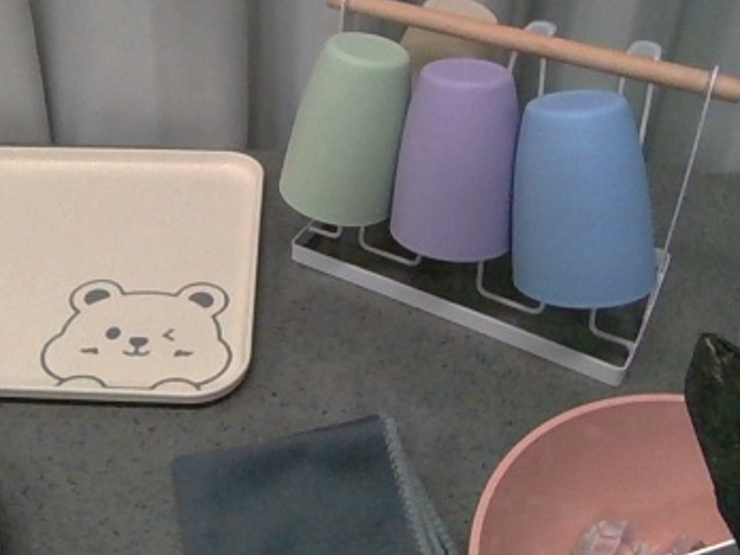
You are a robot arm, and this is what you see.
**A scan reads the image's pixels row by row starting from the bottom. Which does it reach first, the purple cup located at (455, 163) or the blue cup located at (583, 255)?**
the blue cup

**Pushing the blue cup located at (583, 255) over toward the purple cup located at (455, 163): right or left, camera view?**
left

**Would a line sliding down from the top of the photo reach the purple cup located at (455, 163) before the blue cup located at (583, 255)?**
yes

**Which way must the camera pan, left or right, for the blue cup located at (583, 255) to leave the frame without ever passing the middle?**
left

